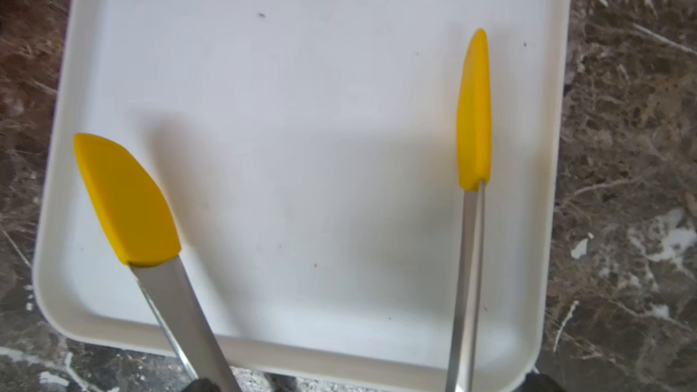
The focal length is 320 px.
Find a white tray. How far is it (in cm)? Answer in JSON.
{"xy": [265, 52], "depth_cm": 18.1}
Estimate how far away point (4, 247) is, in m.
0.19
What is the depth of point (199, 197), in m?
0.18
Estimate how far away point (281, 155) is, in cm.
17.7
